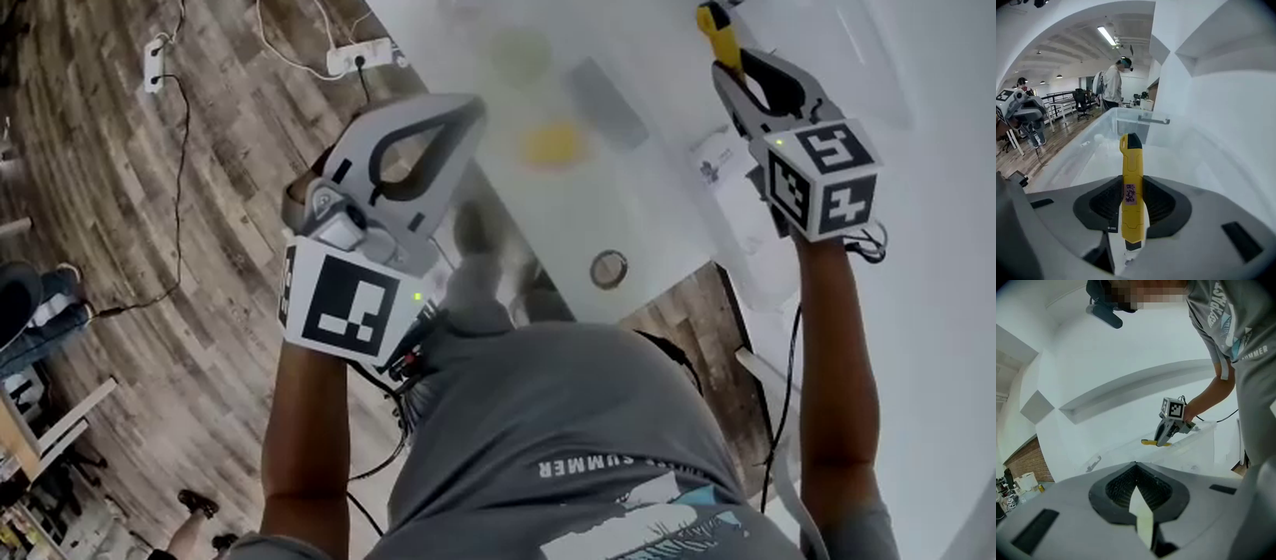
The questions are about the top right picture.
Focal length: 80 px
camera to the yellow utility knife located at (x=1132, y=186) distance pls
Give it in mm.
98 mm

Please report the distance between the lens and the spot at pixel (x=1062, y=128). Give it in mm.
2056 mm

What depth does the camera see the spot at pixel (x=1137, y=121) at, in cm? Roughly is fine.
43 cm

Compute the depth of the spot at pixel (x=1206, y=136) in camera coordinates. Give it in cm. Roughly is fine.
34 cm

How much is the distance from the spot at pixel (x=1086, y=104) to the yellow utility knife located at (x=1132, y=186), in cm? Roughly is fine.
328 cm

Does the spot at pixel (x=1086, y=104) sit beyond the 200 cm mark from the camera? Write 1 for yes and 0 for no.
1

